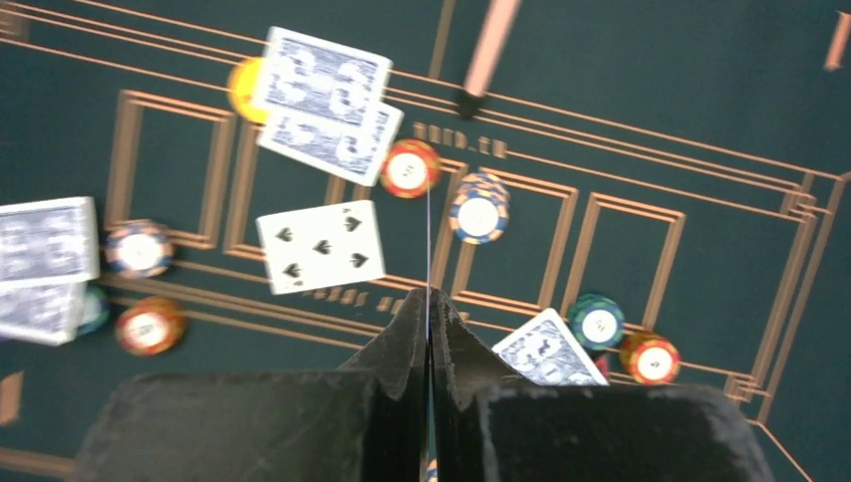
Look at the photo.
Operator: Determine whether the topmost card at x=320, y=77 is narrower than 0.1 m. Reply YES or NO.
Robot: YES.
Operator: How long do you think the topmost card at x=320, y=77 is in m?
Robot: 0.091 m.
Operator: How far is the thin card at x=48, y=230 from me, looking through this camera in m?
Robot: 0.325 m.
